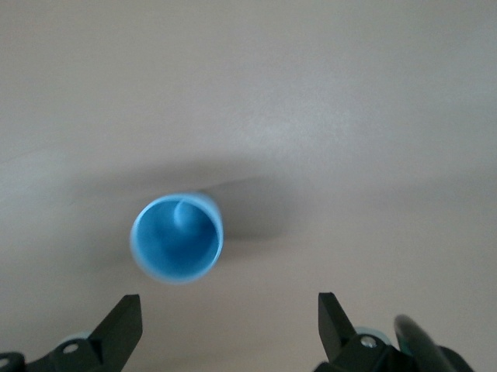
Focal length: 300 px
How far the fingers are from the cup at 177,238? 17.8 cm
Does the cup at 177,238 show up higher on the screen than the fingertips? yes
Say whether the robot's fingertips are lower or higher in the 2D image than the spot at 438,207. lower
